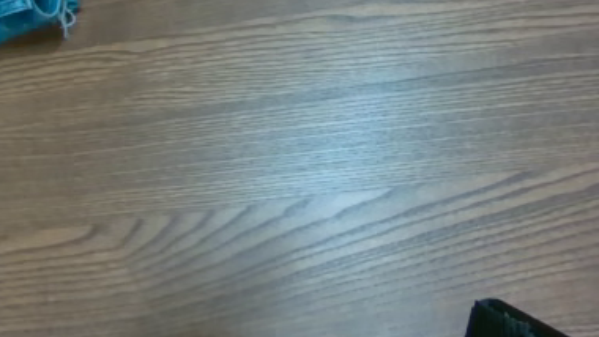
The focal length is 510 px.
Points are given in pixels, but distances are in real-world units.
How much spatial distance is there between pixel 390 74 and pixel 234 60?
0.444 ft

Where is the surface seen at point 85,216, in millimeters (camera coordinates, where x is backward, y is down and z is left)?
(-423, 42, 184)

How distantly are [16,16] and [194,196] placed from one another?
8.08 inches

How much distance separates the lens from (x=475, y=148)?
1.461 feet

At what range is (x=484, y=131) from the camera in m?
0.447

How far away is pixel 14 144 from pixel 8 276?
0.116 meters

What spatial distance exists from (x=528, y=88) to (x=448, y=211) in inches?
4.93

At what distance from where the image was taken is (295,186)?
0.434m

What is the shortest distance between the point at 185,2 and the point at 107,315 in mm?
283

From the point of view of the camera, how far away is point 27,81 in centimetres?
43.6

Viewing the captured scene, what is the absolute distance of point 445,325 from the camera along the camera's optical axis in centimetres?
42.6

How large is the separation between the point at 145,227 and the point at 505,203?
29.5 cm

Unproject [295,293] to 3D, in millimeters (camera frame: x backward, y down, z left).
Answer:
(-424, 101, 5)

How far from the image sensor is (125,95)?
0.438 m

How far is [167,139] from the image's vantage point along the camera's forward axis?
435 mm

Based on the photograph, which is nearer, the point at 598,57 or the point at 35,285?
the point at 35,285

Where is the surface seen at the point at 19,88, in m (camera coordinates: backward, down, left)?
(-0.435, -0.072, 0.256)

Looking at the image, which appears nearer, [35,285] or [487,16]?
[35,285]

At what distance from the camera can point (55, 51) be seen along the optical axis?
17.35 inches

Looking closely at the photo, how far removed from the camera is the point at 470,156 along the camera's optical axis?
0.444 meters
